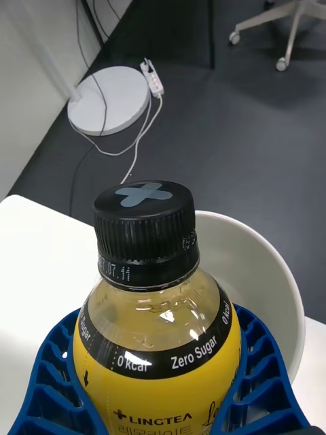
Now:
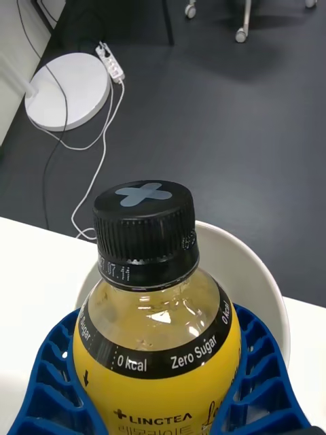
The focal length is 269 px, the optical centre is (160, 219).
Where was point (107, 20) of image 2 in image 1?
[155, 40]
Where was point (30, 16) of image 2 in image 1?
[86, 31]
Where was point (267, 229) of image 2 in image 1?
[287, 255]
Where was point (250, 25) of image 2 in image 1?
[292, 56]
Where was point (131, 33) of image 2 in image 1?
[175, 53]
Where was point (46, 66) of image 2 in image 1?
[92, 76]
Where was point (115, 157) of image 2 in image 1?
[144, 166]
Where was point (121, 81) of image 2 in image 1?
[159, 96]
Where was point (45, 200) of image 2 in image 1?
[72, 198]
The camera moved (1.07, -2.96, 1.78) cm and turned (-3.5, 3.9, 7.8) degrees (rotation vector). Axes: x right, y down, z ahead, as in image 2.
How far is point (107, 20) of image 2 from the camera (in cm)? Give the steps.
Match in image 1: (155, 40)
Lens distortion: too large to triangulate
Depth by eye ~ 180.5 cm
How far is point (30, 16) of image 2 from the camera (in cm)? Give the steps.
Match in image 1: (86, 31)
Lens distortion: too large to triangulate
Depth by eye ~ 164.6 cm
